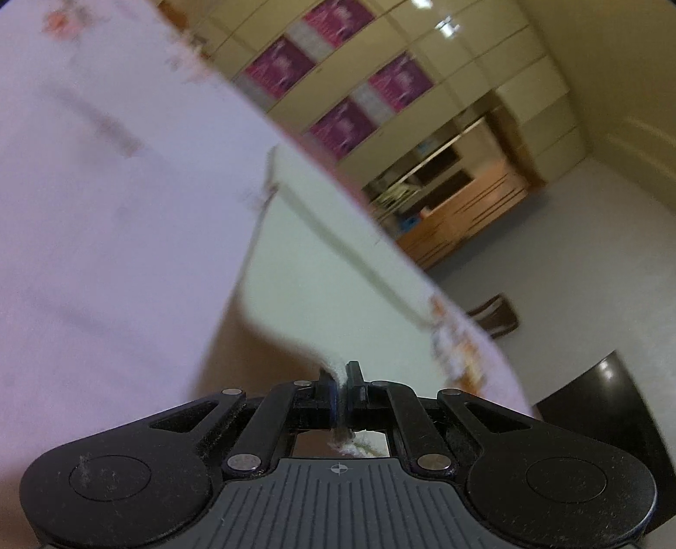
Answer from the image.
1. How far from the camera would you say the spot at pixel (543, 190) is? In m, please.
3.0m
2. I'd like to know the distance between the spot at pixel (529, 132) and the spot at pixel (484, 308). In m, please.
1.9m
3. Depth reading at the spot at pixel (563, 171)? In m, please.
3.0m
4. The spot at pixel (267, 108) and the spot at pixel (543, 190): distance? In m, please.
3.0m
